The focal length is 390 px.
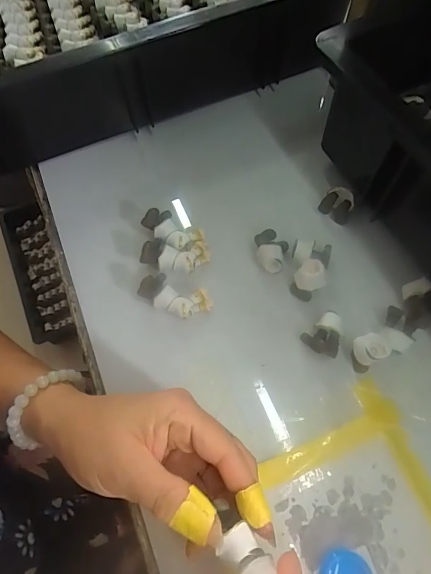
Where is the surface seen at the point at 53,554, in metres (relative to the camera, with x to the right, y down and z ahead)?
(-0.119, 0.195, 0.288)

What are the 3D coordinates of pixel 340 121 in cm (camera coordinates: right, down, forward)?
(9.8, -13.0, 31.2)

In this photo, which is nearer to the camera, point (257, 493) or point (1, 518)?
point (257, 493)

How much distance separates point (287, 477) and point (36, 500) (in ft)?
0.63

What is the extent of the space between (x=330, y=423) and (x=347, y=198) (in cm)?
17.0

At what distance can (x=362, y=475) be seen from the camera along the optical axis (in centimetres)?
24.6

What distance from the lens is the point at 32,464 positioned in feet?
1.07

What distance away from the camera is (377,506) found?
0.24m

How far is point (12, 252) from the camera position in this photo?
3.951ft

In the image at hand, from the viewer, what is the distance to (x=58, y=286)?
3.753 feet

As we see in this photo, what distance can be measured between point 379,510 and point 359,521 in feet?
0.05

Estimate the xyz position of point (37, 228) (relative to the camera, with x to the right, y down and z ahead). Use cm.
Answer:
(-58.0, -19.1, 127.1)

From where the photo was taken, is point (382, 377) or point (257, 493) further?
point (382, 377)

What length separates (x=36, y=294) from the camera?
3.727 ft

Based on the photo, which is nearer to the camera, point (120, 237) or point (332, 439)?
point (332, 439)

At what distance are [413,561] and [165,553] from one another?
0.468 feet

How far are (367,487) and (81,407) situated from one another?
17.8cm

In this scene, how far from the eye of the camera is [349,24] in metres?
0.27

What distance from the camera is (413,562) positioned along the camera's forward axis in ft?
0.75

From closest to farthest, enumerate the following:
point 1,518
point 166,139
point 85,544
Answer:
point 1,518 → point 85,544 → point 166,139

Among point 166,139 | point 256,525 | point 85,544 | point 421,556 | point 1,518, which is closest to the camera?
point 256,525

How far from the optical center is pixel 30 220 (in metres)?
1.27

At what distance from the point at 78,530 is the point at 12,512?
0.219ft
